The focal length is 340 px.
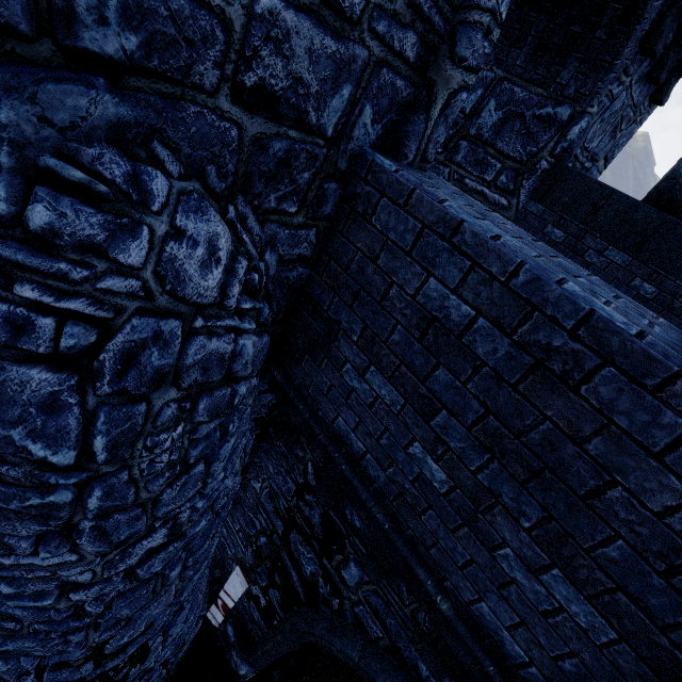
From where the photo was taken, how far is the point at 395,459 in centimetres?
304

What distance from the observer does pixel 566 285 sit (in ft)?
6.41

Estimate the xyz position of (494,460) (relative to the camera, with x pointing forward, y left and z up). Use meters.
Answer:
(2.40, -1.08, -0.84)

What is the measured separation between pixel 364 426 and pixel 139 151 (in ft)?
8.75

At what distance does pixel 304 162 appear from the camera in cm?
252

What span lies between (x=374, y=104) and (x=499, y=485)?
2.92 metres

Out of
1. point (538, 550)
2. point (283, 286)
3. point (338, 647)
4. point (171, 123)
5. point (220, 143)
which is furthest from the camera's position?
point (338, 647)

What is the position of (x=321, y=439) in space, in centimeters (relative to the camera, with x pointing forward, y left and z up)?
(365, 21, -106)

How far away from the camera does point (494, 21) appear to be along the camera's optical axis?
246 centimetres

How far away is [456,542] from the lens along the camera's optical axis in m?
2.74

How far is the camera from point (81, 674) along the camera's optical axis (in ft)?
12.8

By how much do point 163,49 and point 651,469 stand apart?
10.6ft

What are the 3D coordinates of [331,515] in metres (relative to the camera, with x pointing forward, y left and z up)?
(4.69, 0.12, -2.40)

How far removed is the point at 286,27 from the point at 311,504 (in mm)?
5176

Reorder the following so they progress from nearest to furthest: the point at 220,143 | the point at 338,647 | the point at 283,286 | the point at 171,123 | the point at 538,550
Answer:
the point at 171,123 → the point at 220,143 → the point at 538,550 → the point at 283,286 → the point at 338,647

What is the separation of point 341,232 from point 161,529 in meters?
3.24

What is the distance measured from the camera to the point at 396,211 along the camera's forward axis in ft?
8.56

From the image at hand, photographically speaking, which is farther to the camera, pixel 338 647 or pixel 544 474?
pixel 338 647

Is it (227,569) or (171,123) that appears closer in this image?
(171,123)

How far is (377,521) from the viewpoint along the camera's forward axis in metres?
3.24

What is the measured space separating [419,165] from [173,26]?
2054 mm

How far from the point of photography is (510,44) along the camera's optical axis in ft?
16.1

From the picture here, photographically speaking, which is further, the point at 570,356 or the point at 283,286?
the point at 283,286
